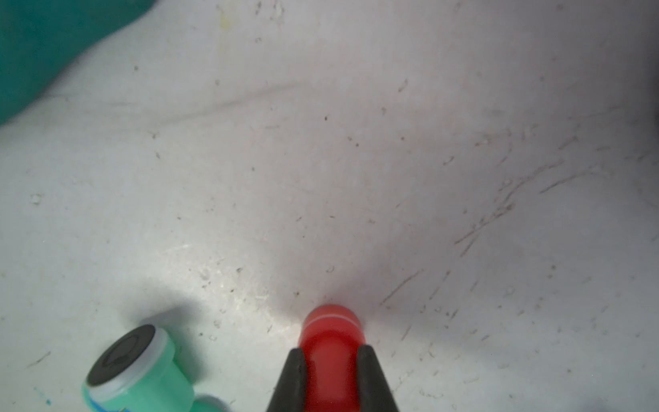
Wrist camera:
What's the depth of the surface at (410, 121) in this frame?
9.5 centimeters.
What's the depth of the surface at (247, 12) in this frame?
8.7 centimeters.
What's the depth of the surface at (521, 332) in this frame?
11.2 centimeters.
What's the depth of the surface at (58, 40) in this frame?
7.9 centimeters.
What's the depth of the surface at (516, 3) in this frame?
8.8 centimeters.
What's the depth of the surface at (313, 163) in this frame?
9.7 centimeters.
